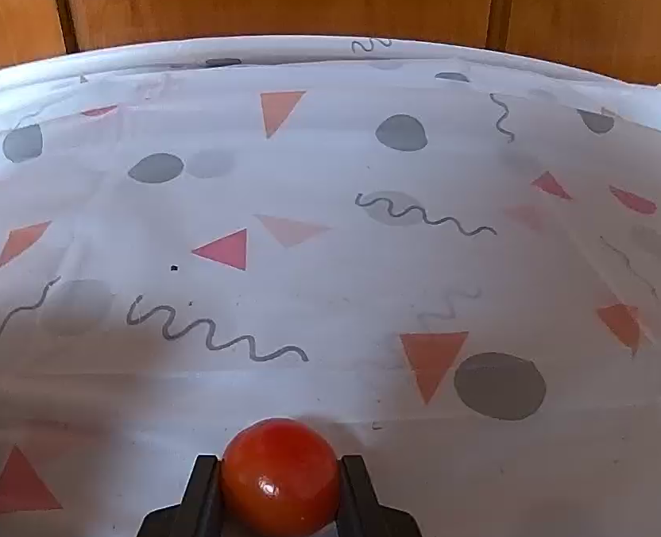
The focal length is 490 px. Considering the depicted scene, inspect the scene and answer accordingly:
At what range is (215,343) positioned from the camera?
155mm

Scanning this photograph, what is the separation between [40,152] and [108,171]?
2.38 inches

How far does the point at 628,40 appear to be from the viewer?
1.277ft

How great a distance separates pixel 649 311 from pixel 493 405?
10.3cm

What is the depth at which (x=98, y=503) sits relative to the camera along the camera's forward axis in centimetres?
10.8

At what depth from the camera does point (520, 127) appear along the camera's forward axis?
0.281m

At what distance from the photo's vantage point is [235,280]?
181 mm

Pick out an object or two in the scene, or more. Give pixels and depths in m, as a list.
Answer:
- tomato (281,478): 0.104 m

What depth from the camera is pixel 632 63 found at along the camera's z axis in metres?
0.405

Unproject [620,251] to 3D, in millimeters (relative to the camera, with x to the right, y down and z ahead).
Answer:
(147, -14, 218)

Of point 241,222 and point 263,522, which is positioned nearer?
point 263,522

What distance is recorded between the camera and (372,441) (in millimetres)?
130

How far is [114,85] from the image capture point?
0.347 meters

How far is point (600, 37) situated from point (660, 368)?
382mm

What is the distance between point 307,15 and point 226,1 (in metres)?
0.070

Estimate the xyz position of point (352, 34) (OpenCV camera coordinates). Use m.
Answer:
(0.023, -0.208, 0.399)

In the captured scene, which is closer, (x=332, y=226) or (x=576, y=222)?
(x=332, y=226)

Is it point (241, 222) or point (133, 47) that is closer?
point (241, 222)
